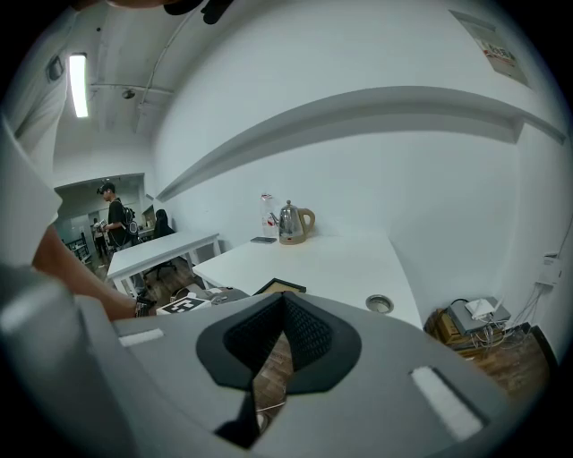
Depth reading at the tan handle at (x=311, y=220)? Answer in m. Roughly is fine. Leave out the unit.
0.73

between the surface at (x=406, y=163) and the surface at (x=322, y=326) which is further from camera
surface at (x=406, y=163)

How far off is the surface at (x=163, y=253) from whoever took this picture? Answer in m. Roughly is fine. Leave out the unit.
0.80

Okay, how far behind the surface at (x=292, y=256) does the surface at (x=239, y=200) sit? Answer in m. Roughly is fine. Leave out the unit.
0.48

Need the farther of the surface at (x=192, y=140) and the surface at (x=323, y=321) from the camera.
surface at (x=192, y=140)

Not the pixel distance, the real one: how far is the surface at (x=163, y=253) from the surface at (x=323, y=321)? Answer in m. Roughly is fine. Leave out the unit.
1.21

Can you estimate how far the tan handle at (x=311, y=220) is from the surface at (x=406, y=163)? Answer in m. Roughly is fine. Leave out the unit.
0.57

